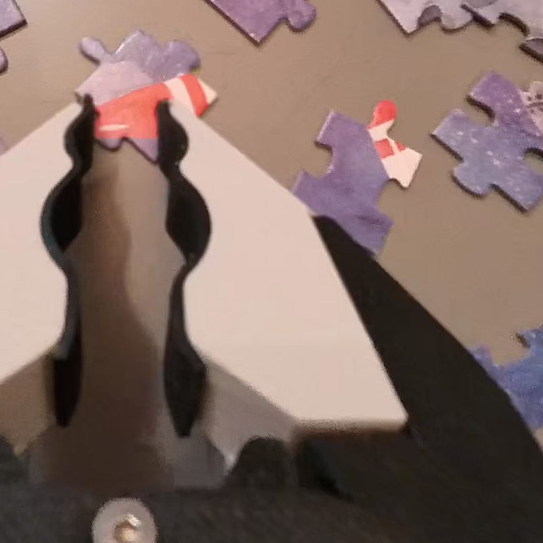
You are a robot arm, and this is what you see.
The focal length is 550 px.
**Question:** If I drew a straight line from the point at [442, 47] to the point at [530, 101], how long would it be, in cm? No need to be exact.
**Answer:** A straight line from the point at [442, 47] to the point at [530, 101] would be 3cm long.

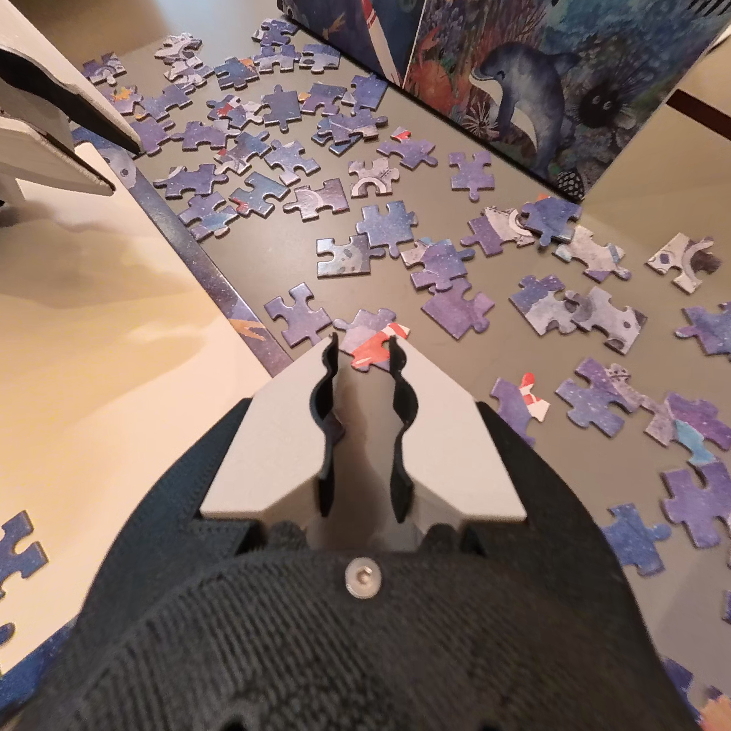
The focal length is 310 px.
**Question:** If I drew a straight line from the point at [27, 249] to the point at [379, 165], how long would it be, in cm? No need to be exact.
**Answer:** A straight line from the point at [27, 249] to the point at [379, 165] would be 23cm long.

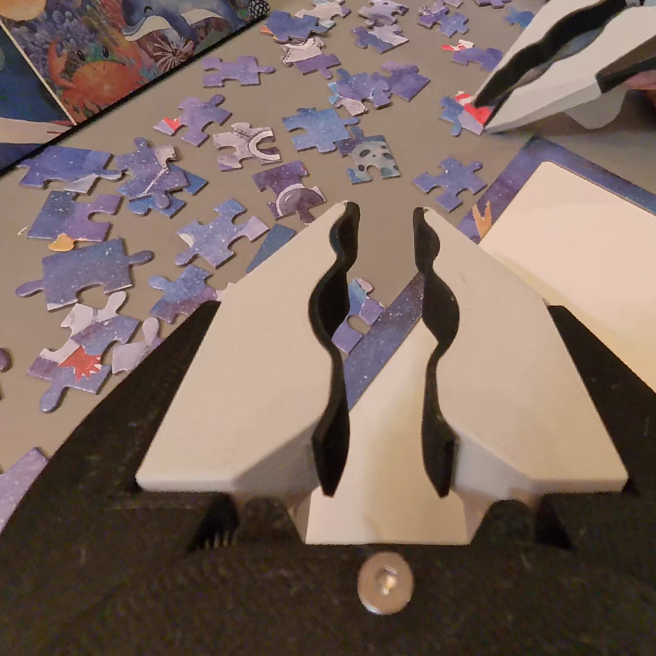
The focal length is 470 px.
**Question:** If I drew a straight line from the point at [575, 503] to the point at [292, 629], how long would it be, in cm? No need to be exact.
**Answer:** A straight line from the point at [575, 503] to the point at [292, 629] would be 4cm long.

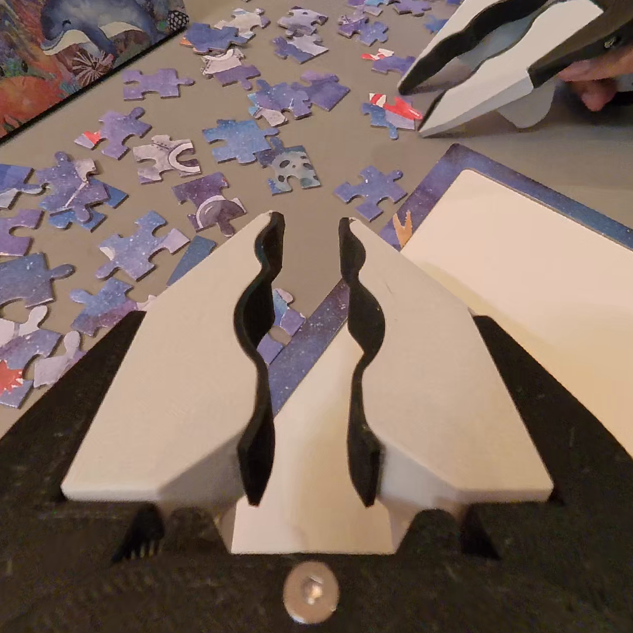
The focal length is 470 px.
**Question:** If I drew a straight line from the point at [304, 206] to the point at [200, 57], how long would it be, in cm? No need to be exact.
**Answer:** A straight line from the point at [304, 206] to the point at [200, 57] would be 14cm long.

